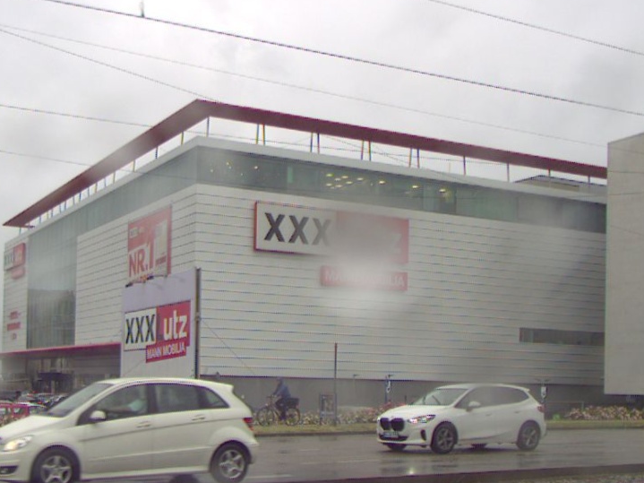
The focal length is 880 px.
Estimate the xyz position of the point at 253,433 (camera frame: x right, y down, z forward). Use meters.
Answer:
(-1.05, 2.80, 13.37)

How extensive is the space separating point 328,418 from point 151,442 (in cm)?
1972

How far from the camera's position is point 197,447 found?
1284 centimetres

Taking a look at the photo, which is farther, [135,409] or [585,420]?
[585,420]

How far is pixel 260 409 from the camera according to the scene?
1360 centimetres

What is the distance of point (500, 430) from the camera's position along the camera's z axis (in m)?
21.8

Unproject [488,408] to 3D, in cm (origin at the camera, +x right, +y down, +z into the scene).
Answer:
(386, 381, 2154)

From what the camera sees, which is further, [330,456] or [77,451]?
[330,456]

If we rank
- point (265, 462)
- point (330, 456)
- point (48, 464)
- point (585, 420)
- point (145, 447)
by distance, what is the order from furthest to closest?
point (585, 420) > point (330, 456) > point (265, 462) > point (145, 447) > point (48, 464)

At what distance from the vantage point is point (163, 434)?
41.1 ft

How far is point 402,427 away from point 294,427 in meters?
9.10

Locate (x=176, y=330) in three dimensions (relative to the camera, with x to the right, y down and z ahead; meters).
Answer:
(-5.78, 3.32, 34.65)

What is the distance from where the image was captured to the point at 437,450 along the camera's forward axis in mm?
20282

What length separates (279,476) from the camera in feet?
40.6

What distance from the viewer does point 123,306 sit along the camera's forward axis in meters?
39.7

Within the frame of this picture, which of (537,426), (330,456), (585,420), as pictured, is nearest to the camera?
(330,456)

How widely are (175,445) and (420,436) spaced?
30.4 ft

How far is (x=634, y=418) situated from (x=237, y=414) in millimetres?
29989

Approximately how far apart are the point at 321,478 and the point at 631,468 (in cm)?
650

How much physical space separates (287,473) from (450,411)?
9213 mm

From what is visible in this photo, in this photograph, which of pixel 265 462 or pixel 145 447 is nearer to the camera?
pixel 145 447

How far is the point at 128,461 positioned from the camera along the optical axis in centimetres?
1221

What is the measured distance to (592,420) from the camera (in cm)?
3741
